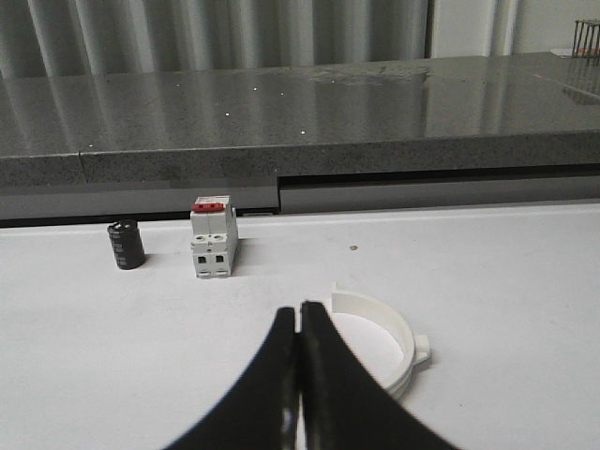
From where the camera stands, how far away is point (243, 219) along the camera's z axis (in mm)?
590

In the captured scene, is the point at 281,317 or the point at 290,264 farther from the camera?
the point at 290,264

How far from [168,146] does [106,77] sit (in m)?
0.605

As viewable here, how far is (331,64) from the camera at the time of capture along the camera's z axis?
110.1cm

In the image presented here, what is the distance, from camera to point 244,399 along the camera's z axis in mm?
73

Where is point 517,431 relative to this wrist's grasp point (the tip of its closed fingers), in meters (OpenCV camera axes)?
(0.138, 0.107, 0.181)

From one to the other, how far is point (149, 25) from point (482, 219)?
0.850 metres

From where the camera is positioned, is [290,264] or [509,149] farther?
[509,149]

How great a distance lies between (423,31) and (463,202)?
0.615 meters

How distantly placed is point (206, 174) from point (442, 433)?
38.2 centimetres

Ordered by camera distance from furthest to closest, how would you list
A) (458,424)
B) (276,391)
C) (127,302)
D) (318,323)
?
(127,302) → (458,424) → (318,323) → (276,391)

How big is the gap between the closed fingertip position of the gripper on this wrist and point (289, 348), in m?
0.027

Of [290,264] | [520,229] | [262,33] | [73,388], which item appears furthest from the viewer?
[262,33]

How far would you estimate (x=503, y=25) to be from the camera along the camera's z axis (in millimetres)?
1038

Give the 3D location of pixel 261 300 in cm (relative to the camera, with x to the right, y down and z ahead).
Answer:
(-3.4, 8.2, 43.7)

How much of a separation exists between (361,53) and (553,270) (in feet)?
2.440

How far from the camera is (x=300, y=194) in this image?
595 mm

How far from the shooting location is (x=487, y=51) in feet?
3.475

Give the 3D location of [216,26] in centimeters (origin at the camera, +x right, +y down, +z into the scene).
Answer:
(-18.6, -43.0, 106.7)

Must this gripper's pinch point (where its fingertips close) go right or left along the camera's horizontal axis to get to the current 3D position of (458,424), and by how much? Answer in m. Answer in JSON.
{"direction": "right", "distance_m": 0.103}

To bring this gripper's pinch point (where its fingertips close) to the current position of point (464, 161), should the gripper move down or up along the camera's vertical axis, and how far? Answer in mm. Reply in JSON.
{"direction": "up", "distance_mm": 94}

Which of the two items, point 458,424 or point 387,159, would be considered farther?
point 387,159

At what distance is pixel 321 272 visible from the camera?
1.557 feet

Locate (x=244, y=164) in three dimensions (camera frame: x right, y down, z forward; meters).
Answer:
(-0.063, -0.060, 0.555)

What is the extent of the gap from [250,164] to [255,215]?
7.8cm

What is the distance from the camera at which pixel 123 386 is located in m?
0.350

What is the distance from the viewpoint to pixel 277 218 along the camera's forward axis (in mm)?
587
